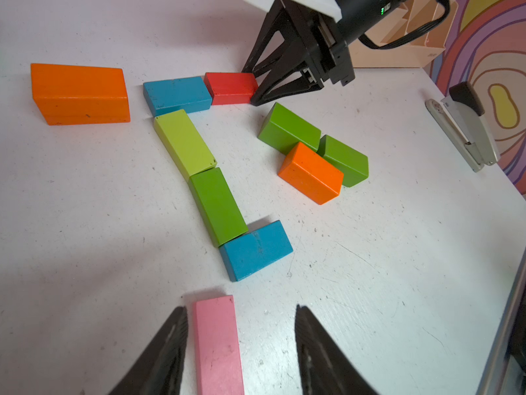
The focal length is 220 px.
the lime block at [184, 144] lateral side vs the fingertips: Left
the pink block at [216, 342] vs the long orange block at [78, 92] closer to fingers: The pink block
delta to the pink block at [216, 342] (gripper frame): 2 cm to the left, 6 cm down, 3 cm forward
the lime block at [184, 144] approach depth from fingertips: 13 cm
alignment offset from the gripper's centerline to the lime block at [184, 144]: 5 cm to the left, 4 cm up
